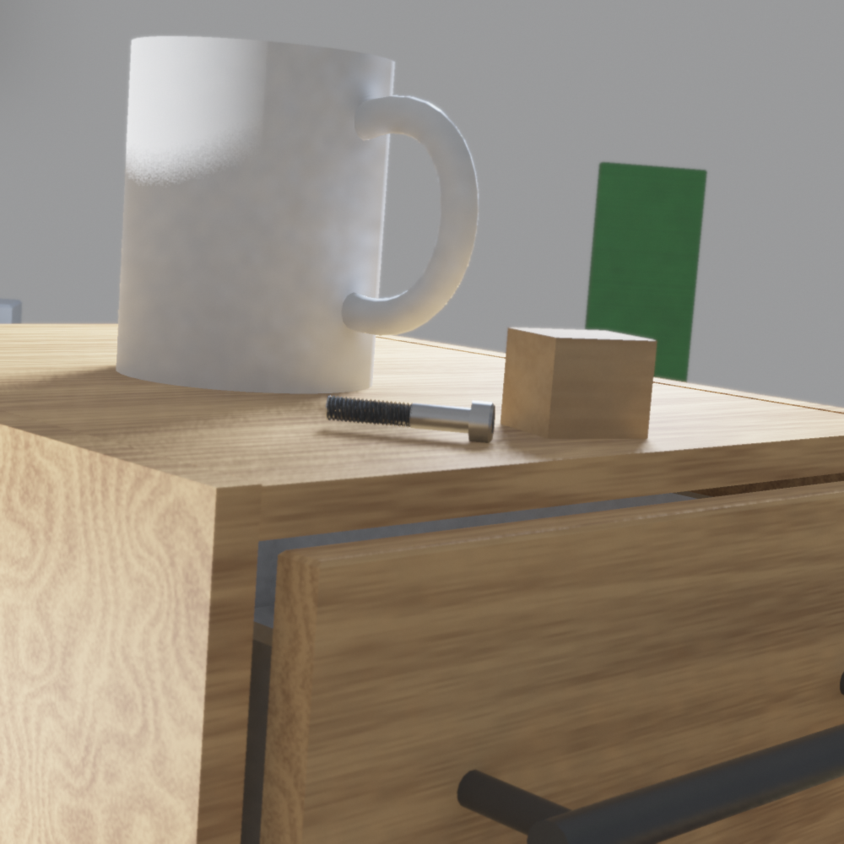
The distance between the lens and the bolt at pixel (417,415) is 36 centimetres.
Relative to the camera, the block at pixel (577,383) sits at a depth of 38 centimetres.
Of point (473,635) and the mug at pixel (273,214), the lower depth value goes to point (473,635).
